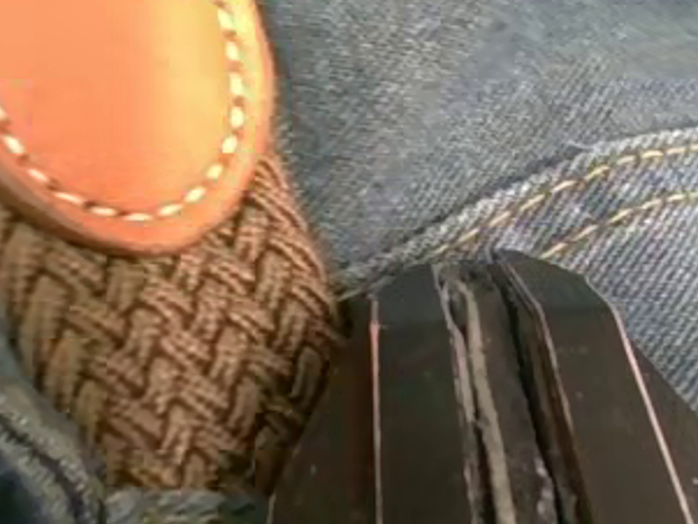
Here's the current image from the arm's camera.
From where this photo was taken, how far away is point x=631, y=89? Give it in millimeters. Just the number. 110
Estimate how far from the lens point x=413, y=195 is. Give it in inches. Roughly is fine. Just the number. 4
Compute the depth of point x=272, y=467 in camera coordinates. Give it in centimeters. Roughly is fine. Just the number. 8
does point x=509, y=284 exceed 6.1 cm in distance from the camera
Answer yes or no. yes
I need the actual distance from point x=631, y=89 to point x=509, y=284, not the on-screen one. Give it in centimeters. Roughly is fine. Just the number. 4
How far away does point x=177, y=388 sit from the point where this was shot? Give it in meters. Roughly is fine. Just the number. 0.08
